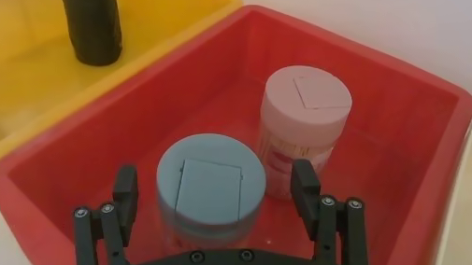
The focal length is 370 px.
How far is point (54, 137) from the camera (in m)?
0.199
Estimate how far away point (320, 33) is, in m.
0.284
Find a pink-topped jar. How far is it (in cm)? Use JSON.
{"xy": [306, 104], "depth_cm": 20.2}
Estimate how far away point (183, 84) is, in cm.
27.7
